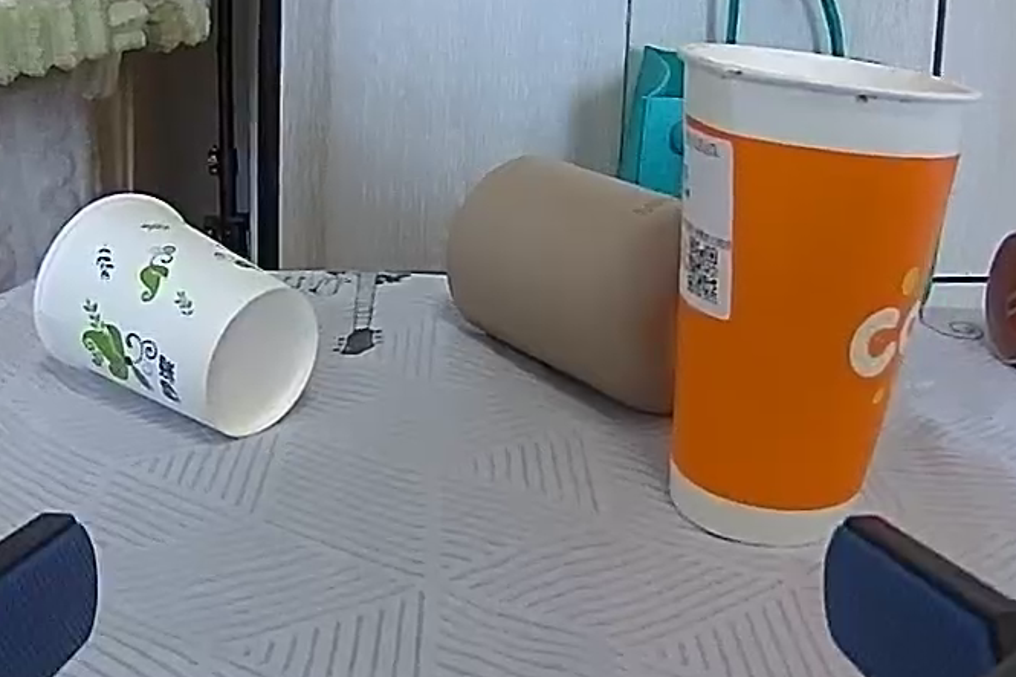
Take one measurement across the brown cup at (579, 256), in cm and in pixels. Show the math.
Real size ≈ 7.3 cm
Edges: (544, 364), (607, 174)
Size in the image = √((607 - 544)² + (364 - 174)²) = 200 px
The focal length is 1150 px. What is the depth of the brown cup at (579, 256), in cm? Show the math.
Distance from the camera = focal length · real size / size in the image = 1150 · 7.3 / 200 = 42.0 cm
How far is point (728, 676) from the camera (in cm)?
25.5
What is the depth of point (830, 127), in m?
0.271
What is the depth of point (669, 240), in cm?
38.0
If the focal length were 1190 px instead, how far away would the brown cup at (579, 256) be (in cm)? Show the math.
Distance from the camera = focal length · real size / size in the image = 1190 · 7.3 / 200 = 43.4 cm
